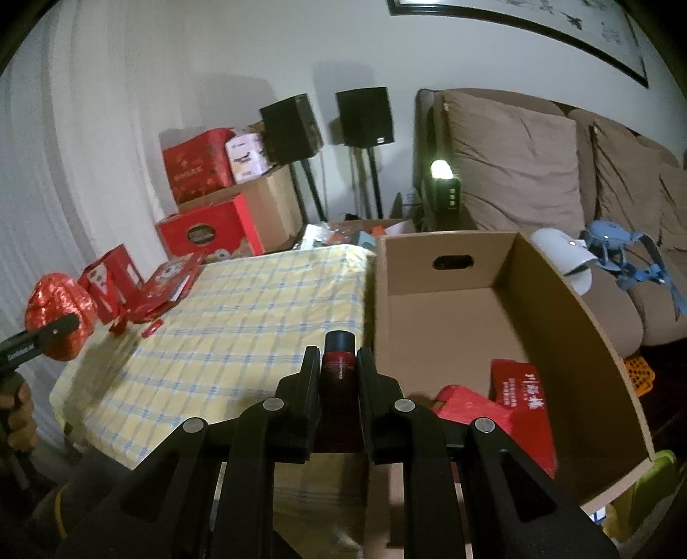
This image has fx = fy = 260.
Prompt: Of the two, the spot at pixel [401, 437] and the spot at pixel [440, 102], which is closest to the camera?
Response: spot at pixel [401, 437]

Prompt: Compared with the spot at pixel [388, 201], is the spot at pixel [299, 112] closer to the camera?
Response: yes

Prompt: Between the spot at pixel [287, 365] and the spot at pixel [333, 421], which is nearer the lens?
Response: spot at pixel [333, 421]

Prompt: What is the true 3D distance from the spot at pixel [299, 112] to the spot at pixel [287, 365]? Report lengths in mm.
Response: 769

Prompt: Distance of the spot at pixel [220, 182] from the lens? Report lengths in mm.
Response: 766

